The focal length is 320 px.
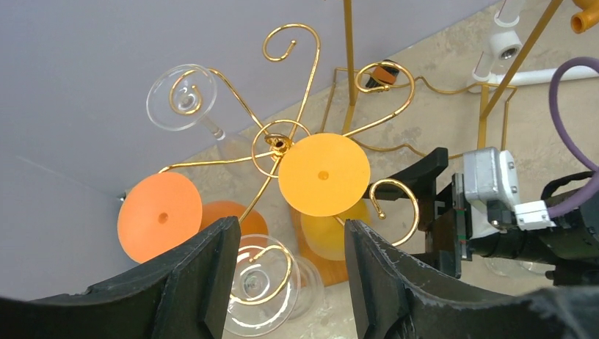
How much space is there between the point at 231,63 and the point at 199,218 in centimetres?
36.6

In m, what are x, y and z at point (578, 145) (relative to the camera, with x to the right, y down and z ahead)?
(0.491, -0.042, 0.542)

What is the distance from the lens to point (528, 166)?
54.5cm

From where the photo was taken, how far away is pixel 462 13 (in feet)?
2.218

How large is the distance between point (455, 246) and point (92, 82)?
518 millimetres

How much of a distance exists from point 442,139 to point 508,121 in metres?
0.126

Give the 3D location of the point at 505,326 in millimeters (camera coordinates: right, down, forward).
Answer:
(25, 19, 37)

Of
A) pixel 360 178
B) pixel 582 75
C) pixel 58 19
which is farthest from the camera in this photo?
pixel 582 75

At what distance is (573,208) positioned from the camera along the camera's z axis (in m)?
0.215

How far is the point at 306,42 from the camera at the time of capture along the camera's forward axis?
574 mm

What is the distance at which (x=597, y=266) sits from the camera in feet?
0.882

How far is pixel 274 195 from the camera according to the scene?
24.28 inches

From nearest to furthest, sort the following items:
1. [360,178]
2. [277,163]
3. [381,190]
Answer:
1. [360,178]
2. [277,163]
3. [381,190]

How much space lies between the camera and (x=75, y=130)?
519mm

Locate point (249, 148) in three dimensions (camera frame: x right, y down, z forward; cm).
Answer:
(-10.4, -4.4, 67.3)

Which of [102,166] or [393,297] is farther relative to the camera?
[102,166]

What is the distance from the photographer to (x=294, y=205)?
9.92 inches

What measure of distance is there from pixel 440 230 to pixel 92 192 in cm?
64.7

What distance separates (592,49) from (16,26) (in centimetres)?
93.4

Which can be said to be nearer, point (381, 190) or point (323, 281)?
point (381, 190)

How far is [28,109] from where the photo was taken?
45.6 cm

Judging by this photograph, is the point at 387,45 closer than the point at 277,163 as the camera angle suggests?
No

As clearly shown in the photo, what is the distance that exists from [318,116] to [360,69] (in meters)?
0.143
